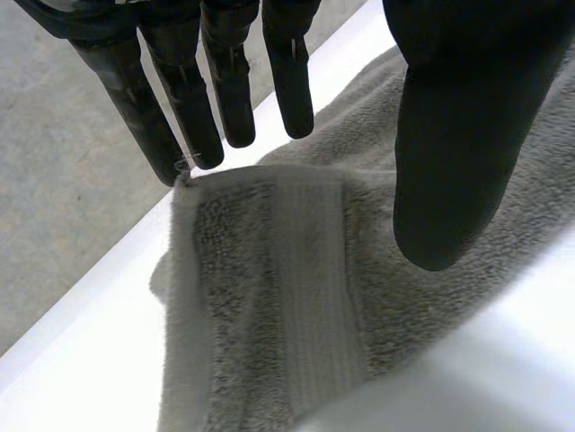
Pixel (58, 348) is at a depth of 482 millimeters.
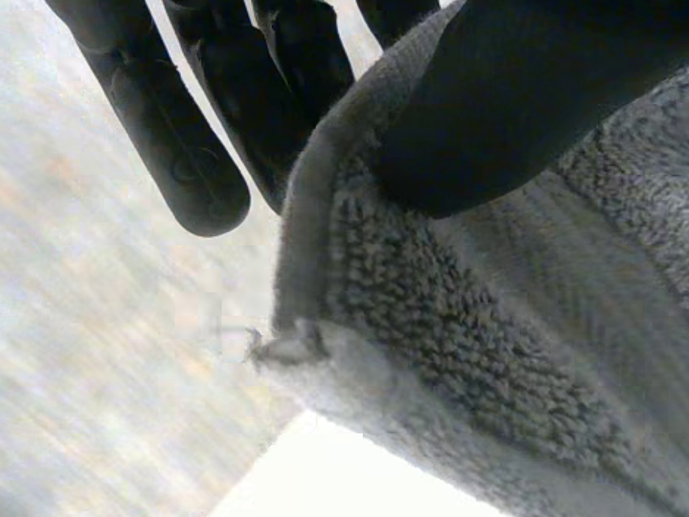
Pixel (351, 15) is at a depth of 694 millimeters.
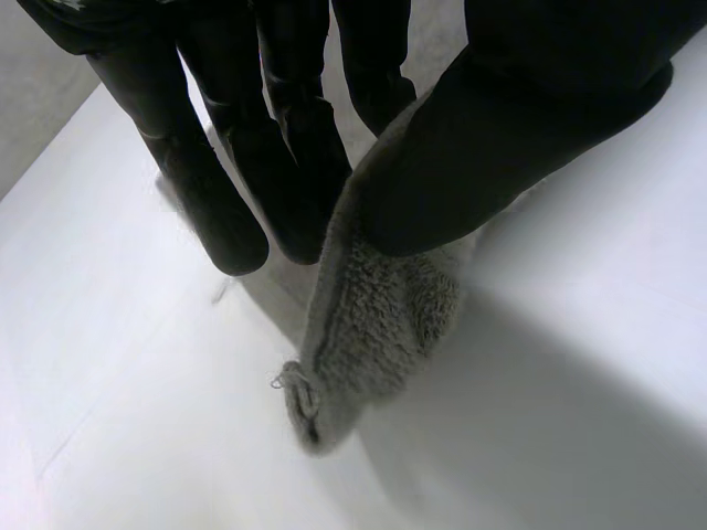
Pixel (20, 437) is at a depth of 394 millimeters.
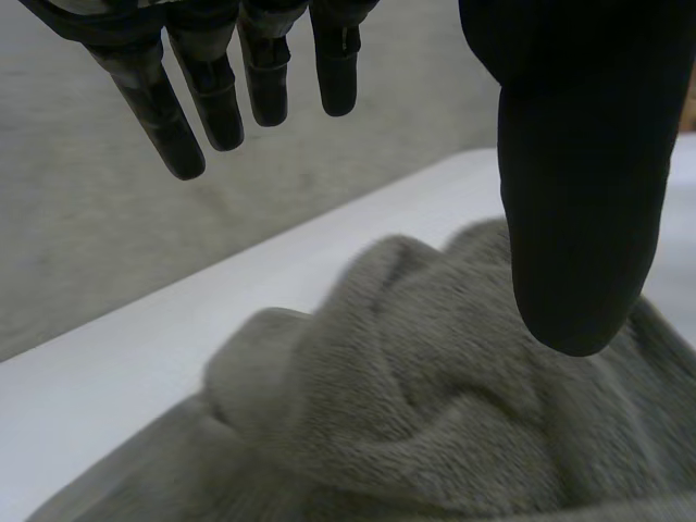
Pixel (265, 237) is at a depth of 741 millimeters.
